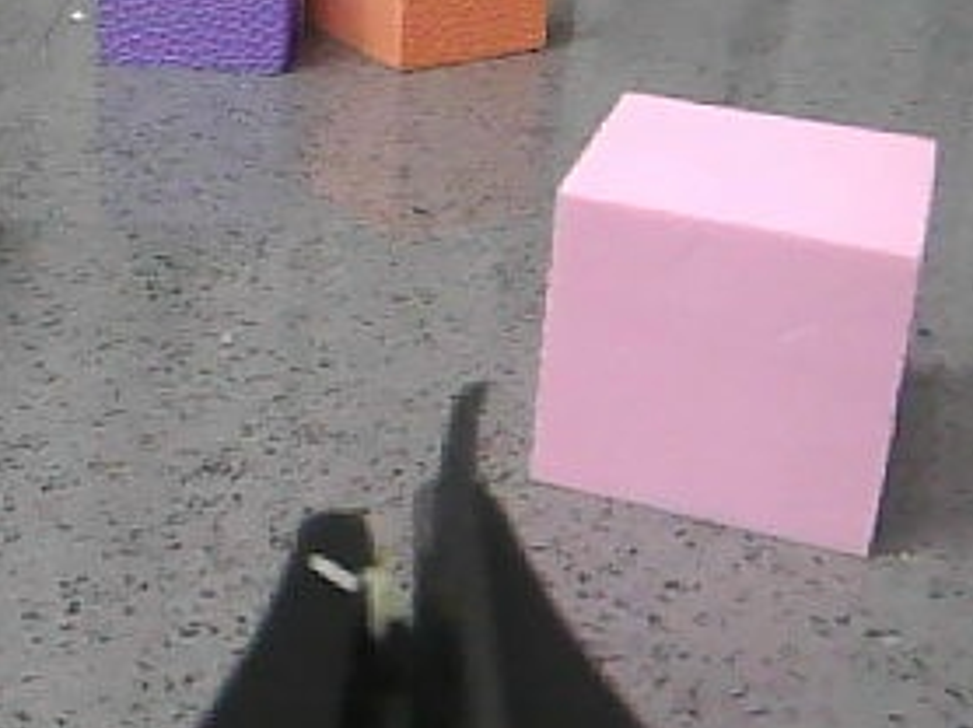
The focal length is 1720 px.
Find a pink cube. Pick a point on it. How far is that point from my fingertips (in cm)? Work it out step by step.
Where the fingertips would meet: pixel (418, 639), depth ≈ 11.7 cm
Pink cube: pixel (736, 313), depth ≈ 29.8 cm
Forward = object depth − fingertip depth = 29.8 − 11.7 = 18.1 cm
Right of the fingertips ≈ 6.0 cm
Down from the fingertips ≈ -0.6 cm
Distance = √(forward² + right² + down²) = √(18.1² + 6.0² + (-0.6)²) = 19.1 cm
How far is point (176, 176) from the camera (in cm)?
46.0
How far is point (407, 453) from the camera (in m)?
0.33
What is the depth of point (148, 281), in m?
0.40
